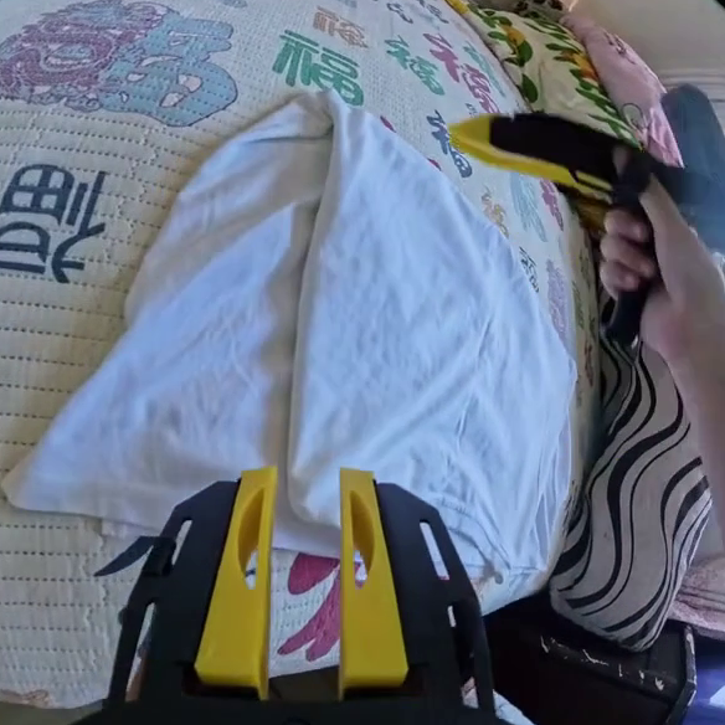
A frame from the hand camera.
Can you tell how far the white shirt at <363, 351> is from the camera in inches? Round it. Return JSON. -> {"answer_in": 9}
Let me know whether point <601, 550> is farther from the camera than 9 in. Return JSON. -> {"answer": true}
Which sits in front relative to the camera, point <180, 688> or point <63, 384>? Return JSON. -> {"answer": "point <180, 688>"}
